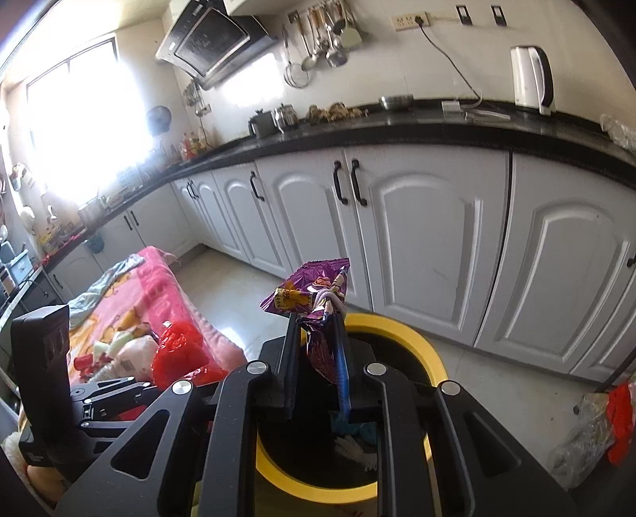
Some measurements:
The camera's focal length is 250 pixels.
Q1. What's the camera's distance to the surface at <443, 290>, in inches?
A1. Approximately 23.8 inches.

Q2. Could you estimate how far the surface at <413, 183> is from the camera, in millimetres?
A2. Approximately 491 millimetres.

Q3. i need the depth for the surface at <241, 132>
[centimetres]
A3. Approximately 161.0 centimetres.

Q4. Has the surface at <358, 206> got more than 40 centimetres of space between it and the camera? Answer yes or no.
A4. Yes.

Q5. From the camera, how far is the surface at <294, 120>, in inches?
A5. Approximately 39.8 inches.

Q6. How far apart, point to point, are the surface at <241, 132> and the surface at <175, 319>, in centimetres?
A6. Approximately 166.5 centimetres.

